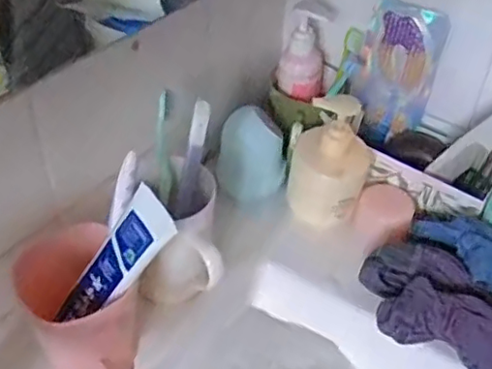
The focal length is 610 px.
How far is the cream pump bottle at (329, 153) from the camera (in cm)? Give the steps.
Edges: (354, 97), (307, 224)
Real size ≈ 13.2 cm
Apparent size = √((354 − 307)² + (224 − 97)²) = 135 px
Distance = focal length × real size ÷ apparent size = 610 × 13.2 ÷ 135 = 59.6 cm
